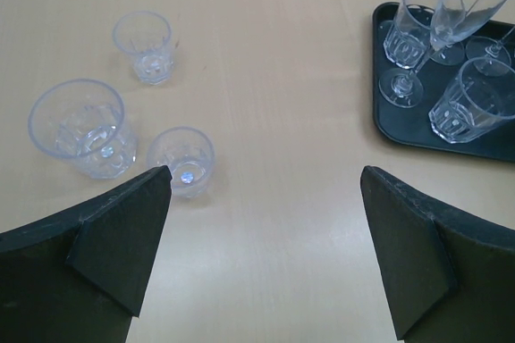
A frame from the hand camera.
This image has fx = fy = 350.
If the image were displayed upside down on a monitor, which of the small tumbler @ x=143, y=33 or the short tumbler @ x=79, y=127 would a viewer see further down the screen?
(A) the short tumbler
(B) the small tumbler
Answer:
B
Sweeping upward from the bottom border of the picture, would the short tumbler @ x=79, y=127 be reached before the small tumbler @ x=143, y=33?
(A) no
(B) yes
Answer:
B
